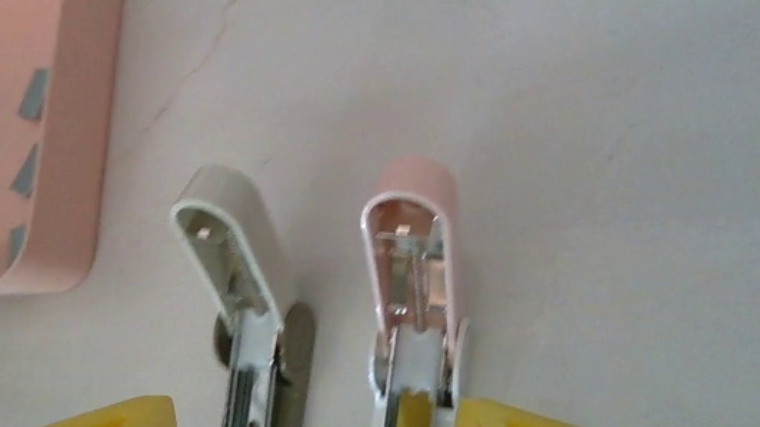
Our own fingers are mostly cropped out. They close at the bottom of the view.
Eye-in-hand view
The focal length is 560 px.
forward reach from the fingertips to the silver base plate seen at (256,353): 8 cm
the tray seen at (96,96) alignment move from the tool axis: left: 10 cm; up: 1 cm
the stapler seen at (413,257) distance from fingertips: 6 cm
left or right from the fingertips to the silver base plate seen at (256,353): left
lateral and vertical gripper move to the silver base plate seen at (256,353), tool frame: left: 2 cm; down: 5 cm
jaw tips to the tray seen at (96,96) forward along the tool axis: 18 cm
